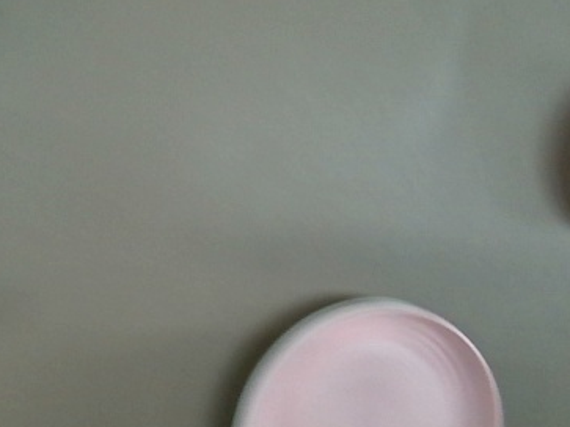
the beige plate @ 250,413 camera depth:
40.3 cm
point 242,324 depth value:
42.1 cm
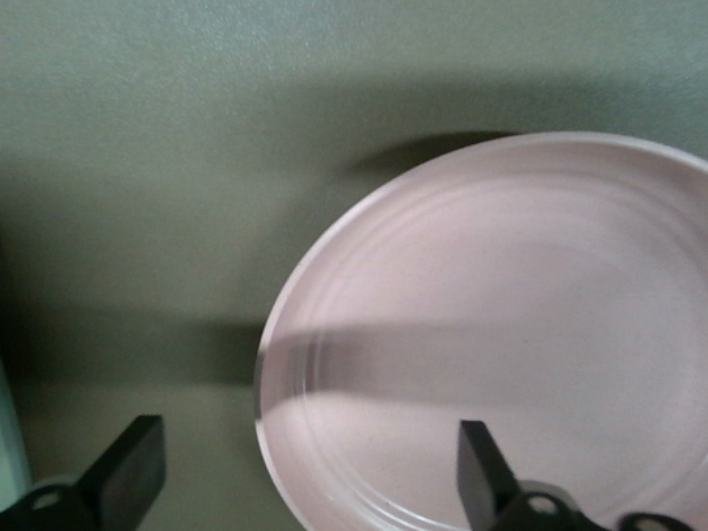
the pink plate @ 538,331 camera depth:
19.6 cm
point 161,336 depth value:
20.1 cm
